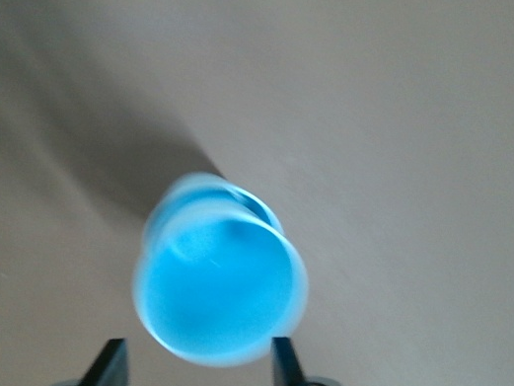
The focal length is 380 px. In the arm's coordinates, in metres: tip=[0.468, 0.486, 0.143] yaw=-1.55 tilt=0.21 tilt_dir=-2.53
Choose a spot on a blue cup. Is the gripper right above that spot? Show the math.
Blue cup: pixel (219, 282)
Where the gripper would land: (189, 248)
Offset right in the image ≈ 0.020 m
Offset up in the image ≈ -0.021 m
Image right, in the arm's axes = (cos(yaw), sin(yaw)) = (cos(-1.55), sin(-1.55)) = (0.021, -1.000)
Image up, in the arm's axes = (-sin(yaw), cos(yaw)) = (1.000, 0.021)
Move = offset right × image right + offset up × image up = 0.020 × (0.021, -1.000) + (-0.021) × (1.000, 0.021) = (-0.021, -0.020) m
New position = tip + move = (0.468, 0.486) + (-0.021, -0.020) = (0.447, 0.466) m
Length of the move = √((-0.021)² + (-0.020)²) = 0.029 m
Lined up (within 0.02 m)? 0.029 ≥ 0.02, so no
